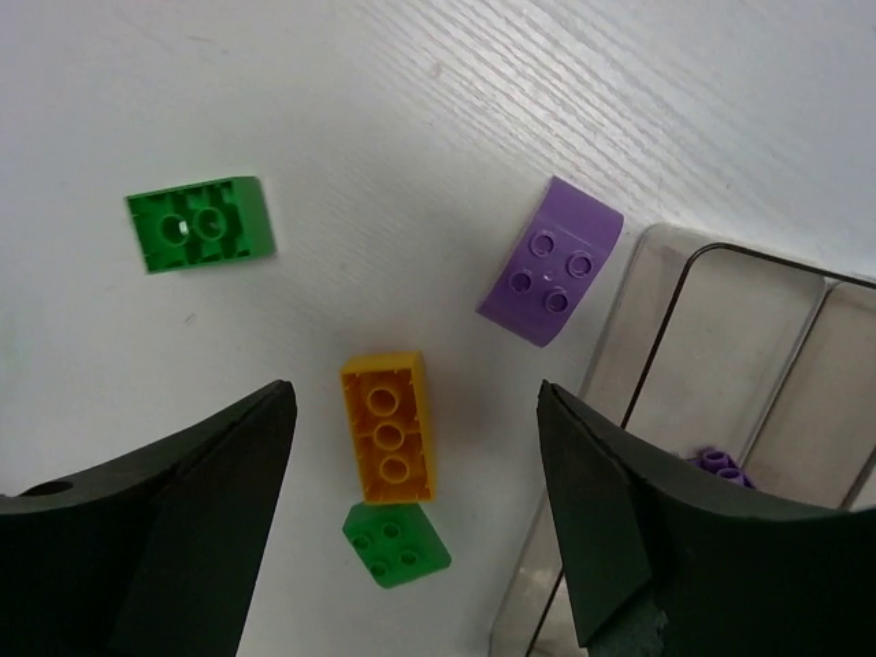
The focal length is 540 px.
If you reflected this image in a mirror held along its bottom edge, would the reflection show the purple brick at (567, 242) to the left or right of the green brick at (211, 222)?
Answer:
right
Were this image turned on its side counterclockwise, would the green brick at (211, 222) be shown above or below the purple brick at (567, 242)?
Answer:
below
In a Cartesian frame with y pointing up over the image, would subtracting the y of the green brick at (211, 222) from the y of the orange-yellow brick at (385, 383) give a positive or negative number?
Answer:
negative
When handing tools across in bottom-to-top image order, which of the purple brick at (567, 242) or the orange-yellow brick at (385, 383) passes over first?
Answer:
the orange-yellow brick
